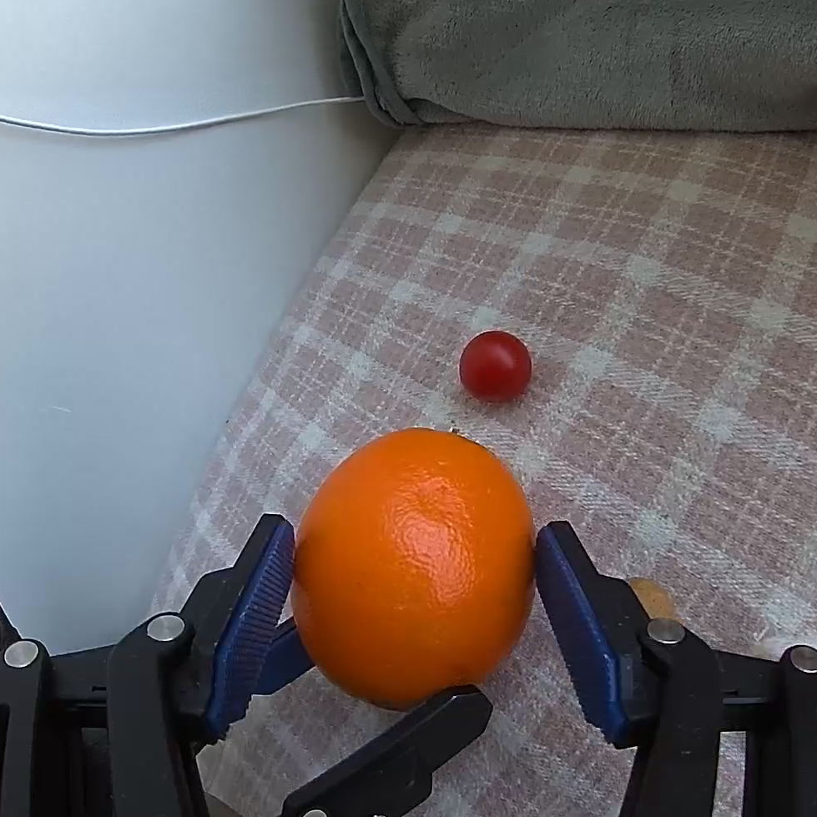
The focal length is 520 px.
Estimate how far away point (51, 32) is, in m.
0.149
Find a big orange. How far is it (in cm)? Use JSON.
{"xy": [413, 547], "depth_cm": 10.9}
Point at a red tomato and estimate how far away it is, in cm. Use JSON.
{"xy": [496, 363], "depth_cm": 17.1}
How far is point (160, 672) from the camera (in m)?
0.064
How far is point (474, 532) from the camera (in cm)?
11.3
